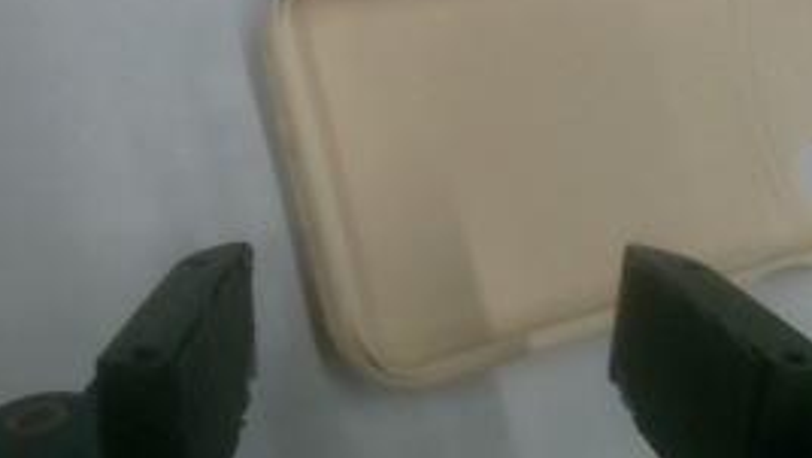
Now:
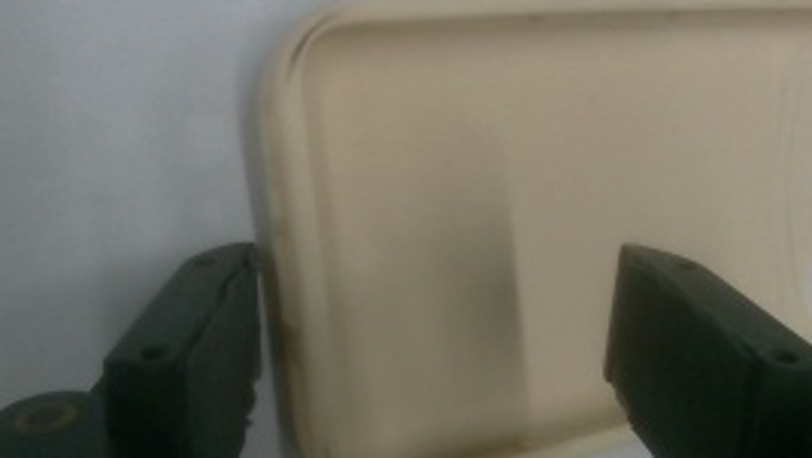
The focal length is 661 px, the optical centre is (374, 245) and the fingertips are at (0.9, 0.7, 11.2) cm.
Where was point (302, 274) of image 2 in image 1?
[315, 192]
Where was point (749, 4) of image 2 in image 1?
out of view
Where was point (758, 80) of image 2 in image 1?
out of view
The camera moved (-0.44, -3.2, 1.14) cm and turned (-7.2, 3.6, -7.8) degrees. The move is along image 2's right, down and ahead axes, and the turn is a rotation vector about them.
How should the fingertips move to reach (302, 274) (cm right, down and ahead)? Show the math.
Same point in image 1: (315, 192)
Lens distortion: small
Without the rotation = (315, 192) rotated by (7.2, -3.6, 7.8) degrees = (285, 96)
Shift in y = 96 - 274 = -178 px
Pixels from centre = 96 - 245 = -149 px
Depth = (focal length * move down - pixels from centre * move ahead) / shift = (661 * (-3.2) - (-149) * 1.14) / (-178) = (-2115.2 - (-169.86)) / (-178) = -1945.34 / (-178) = 10.9 cm
Right of the camera = (x - centre x) * depth / focal length = (302 - 374) * 10.9 / 661 = -1.2 cm
Down from the camera = (y - centre y) * depth / focal length = (274 - 245) * 10.9 / 661 = 0.5 cm
From the fingertips = (right, down, depth) - fingertips = (-1.2, 0.5, 10.9) - (0.9, 0.7, 11.2) = (-2.1, -0.2, -0.3) cm
Would the fingertips close on that exact spot? maybe
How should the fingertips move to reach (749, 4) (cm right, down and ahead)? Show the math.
Same point in image 1: out of view, so can't triangulate
Estimated depth: about 13.4 cm
Right of the camera = (x - centre x) * depth / focal length = (749 - 374) * 13.4 / 661 = 7.6 cm
Down from the camera = (y - centre y) * depth / focal length = (4 - 245) * 13.4 / 661 = -4.9 cm
From the fingertips = (right, down, depth) - fingertips = (7.6, -4.9, 13.4) - (0.9, 0.7, 11.2) = (6.7, -5.6, 2.2) cm
Would the fingertips close on that exact spot? no
